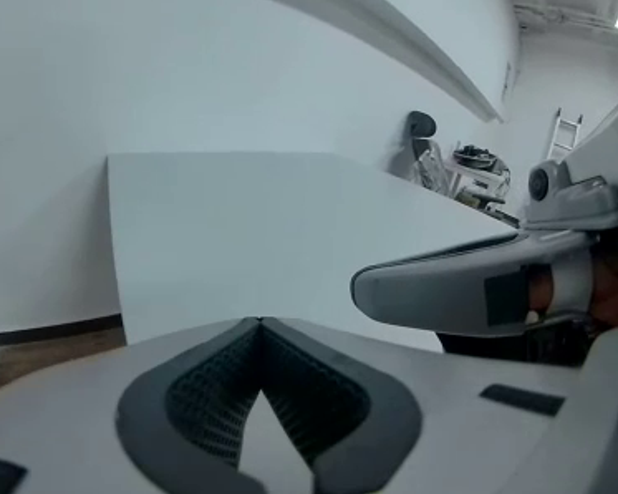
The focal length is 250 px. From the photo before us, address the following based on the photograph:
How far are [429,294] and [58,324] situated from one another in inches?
46.90

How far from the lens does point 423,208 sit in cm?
67.5

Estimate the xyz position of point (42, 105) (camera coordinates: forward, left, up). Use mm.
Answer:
(346, 676, 338)

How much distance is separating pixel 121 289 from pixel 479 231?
2.471 feet

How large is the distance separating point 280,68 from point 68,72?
2.287 ft

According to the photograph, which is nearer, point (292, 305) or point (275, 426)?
point (275, 426)

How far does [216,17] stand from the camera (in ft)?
1.708

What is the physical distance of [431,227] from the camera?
56.3 cm

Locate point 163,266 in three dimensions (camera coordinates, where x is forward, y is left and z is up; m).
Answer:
(0.272, 0.173, -0.029)

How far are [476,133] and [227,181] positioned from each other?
3248mm

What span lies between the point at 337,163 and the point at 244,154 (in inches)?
14.67

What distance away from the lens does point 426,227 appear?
1.821 feet

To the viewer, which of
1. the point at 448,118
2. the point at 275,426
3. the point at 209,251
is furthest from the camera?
the point at 448,118

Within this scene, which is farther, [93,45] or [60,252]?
[60,252]

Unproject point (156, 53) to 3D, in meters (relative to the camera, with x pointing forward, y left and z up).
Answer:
(0.478, 0.411, 0.533)

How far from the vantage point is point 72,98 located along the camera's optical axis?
0.393 metres

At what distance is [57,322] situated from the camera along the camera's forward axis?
0.675 m

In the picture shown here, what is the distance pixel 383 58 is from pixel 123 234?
1405 millimetres

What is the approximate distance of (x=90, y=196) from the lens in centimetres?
56.2

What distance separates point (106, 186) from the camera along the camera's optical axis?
584 millimetres

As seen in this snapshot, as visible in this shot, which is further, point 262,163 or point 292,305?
point 262,163

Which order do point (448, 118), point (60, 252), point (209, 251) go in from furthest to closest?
1. point (448, 118)
2. point (60, 252)
3. point (209, 251)

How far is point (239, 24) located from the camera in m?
0.578
